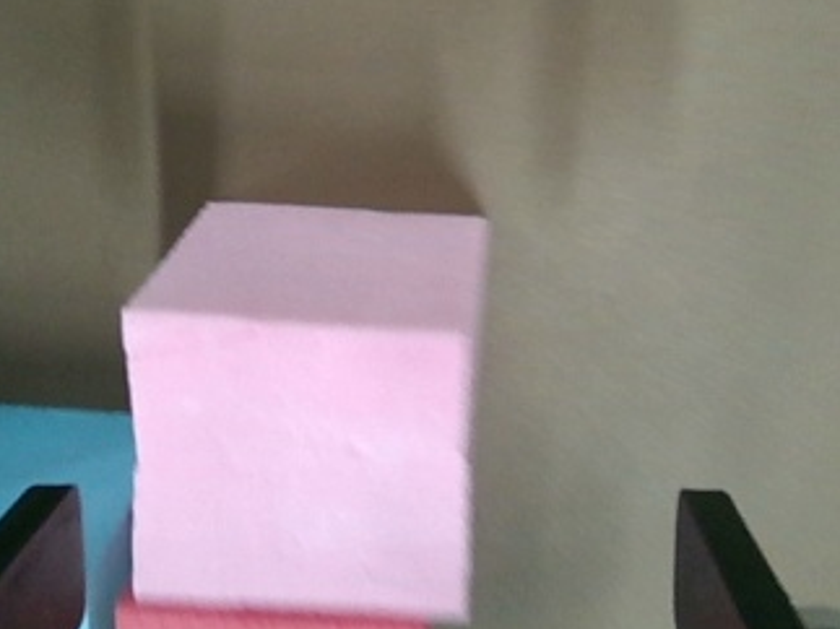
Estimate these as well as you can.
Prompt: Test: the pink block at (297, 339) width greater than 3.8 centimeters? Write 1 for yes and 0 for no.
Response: 1

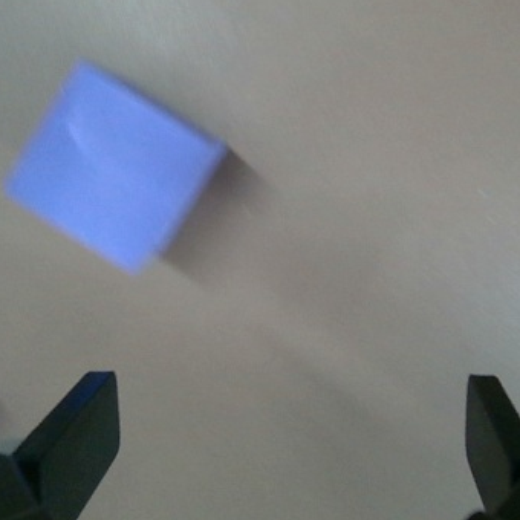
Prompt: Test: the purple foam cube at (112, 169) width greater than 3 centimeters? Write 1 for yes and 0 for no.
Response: 1

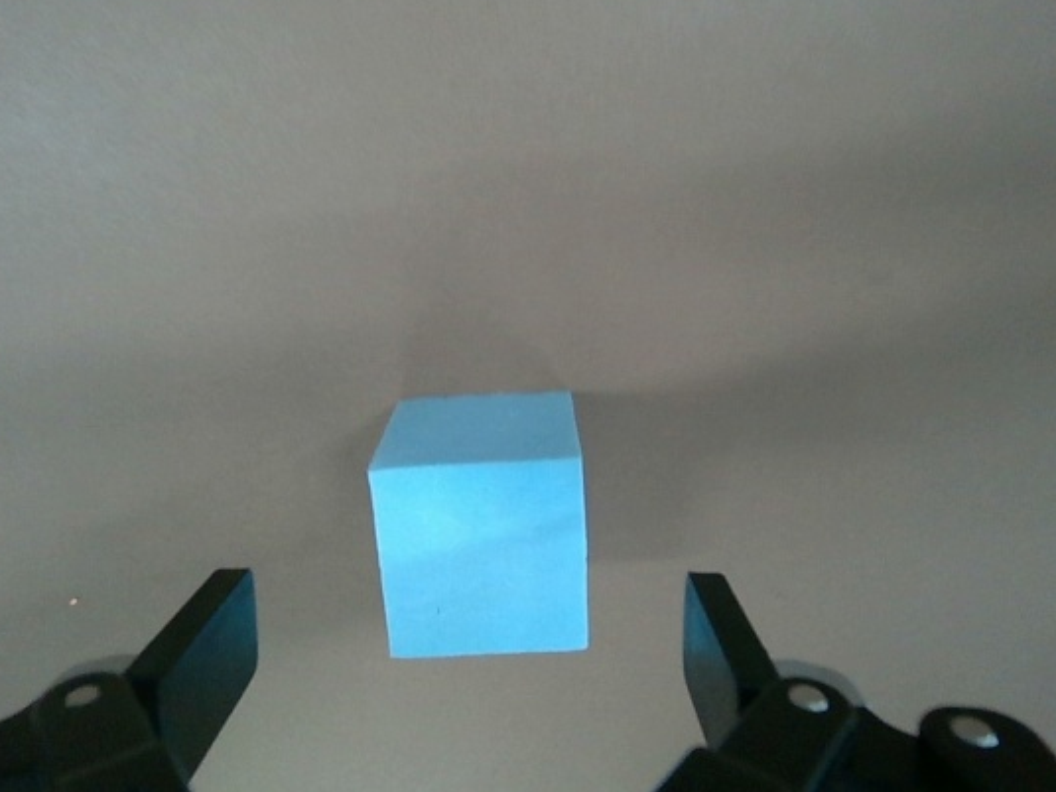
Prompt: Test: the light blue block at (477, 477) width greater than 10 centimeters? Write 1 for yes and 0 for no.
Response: 0

